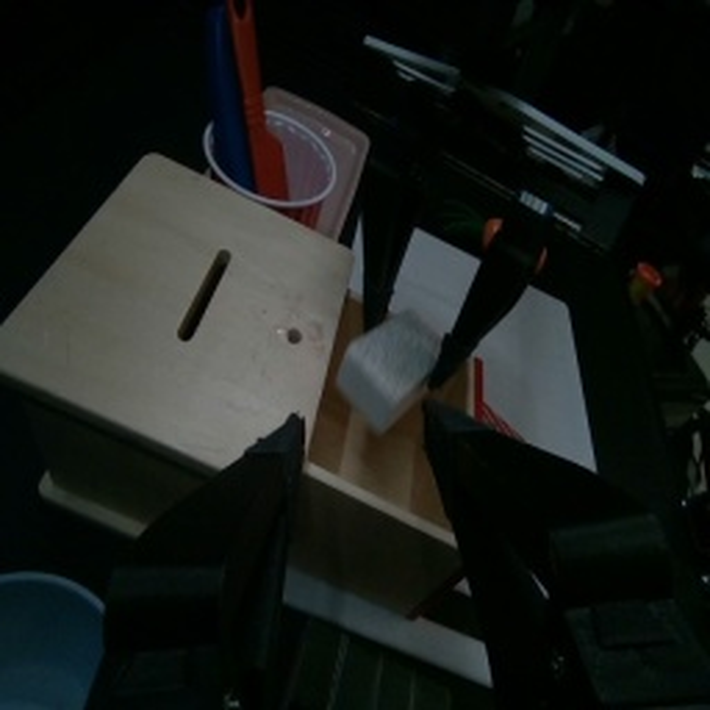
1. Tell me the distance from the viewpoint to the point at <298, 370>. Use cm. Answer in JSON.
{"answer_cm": 23.0}
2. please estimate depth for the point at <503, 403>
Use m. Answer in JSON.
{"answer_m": 0.421}
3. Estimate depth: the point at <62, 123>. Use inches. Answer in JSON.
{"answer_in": 17.0}
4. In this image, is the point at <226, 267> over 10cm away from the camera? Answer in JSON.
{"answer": true}
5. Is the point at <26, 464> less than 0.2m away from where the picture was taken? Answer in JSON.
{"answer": false}
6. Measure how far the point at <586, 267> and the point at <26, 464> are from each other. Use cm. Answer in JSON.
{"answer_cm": 64.4}
